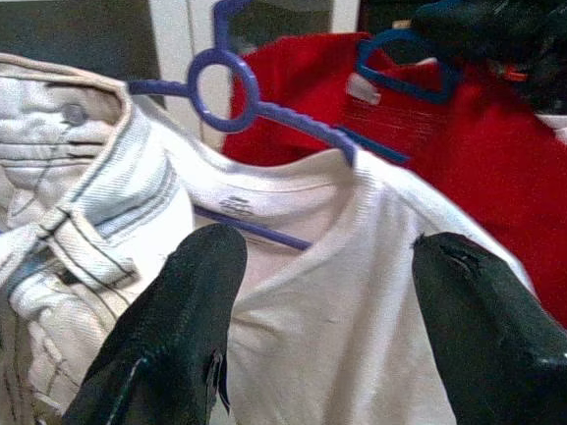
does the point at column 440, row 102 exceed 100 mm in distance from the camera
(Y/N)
Y.
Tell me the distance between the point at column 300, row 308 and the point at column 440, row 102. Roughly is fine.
About 180 mm.
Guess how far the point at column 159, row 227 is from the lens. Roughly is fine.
About 187 mm.
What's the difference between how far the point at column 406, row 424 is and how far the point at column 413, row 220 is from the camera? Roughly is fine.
About 62 mm.
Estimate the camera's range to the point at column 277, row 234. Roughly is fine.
About 240 mm.
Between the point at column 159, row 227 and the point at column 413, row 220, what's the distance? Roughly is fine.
About 125 mm.
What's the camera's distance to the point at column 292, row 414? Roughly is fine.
About 314 mm.
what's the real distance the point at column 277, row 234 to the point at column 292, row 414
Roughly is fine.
About 165 mm.
